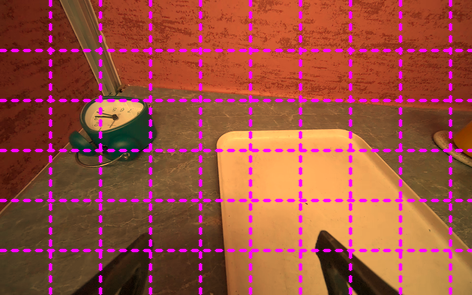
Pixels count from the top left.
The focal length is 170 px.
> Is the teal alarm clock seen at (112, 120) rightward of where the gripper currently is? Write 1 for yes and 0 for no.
0
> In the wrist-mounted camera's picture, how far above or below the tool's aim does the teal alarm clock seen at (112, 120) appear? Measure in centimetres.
up 1.5
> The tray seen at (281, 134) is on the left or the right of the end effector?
right
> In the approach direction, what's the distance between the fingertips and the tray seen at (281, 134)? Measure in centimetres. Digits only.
22.0
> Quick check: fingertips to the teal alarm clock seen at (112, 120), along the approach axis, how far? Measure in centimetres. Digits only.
16.2
